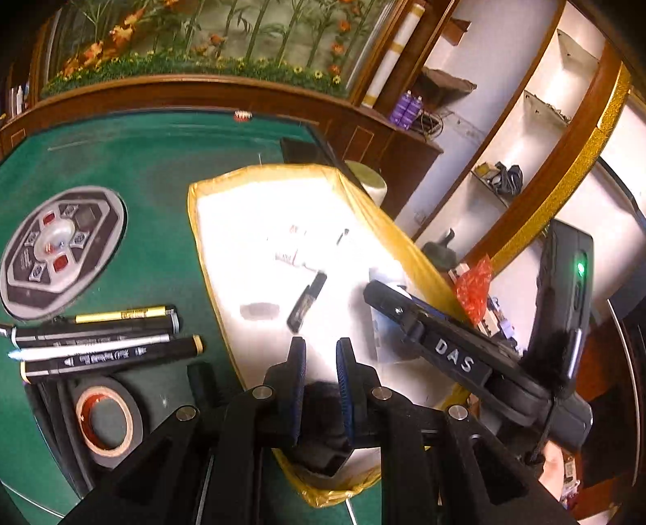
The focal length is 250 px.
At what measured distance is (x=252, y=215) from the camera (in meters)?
0.237

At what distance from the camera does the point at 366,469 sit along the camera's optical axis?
0.391 ft

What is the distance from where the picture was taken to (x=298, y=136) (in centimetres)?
49.0

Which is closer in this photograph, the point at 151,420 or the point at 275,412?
the point at 275,412

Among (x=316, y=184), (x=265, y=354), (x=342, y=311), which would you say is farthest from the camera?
(x=316, y=184)

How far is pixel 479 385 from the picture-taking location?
0.082 metres

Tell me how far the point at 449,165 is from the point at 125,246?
1.571 meters

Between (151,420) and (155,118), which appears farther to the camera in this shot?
(155,118)

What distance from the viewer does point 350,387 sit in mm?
80

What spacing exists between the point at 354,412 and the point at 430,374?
0.518 feet

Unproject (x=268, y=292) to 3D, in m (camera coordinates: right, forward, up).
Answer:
(-0.046, 0.206, -0.025)

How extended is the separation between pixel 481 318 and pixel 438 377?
90.1 cm

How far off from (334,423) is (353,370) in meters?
0.065

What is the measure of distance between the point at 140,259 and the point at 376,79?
4.995 ft

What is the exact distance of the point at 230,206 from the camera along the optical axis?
0.775 ft

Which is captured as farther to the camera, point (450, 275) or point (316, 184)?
point (450, 275)

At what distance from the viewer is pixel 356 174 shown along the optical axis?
111.0 cm

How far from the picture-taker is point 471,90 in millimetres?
1032

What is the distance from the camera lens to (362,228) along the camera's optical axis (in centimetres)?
29.0

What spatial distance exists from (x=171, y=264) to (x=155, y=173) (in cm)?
16.6

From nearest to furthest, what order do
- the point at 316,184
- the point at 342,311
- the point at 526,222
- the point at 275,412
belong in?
1. the point at 275,412
2. the point at 342,311
3. the point at 316,184
4. the point at 526,222

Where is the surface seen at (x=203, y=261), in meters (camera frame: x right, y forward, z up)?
(-0.090, 0.173, 0.002)

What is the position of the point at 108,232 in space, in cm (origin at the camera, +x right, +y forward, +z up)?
(-21.9, 18.4, 3.5)
